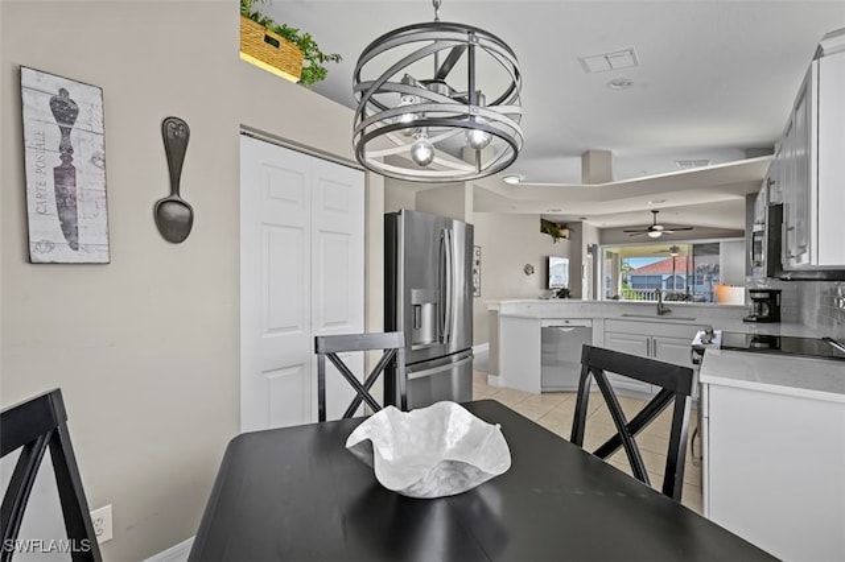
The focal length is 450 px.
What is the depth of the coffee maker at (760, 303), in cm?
384.2
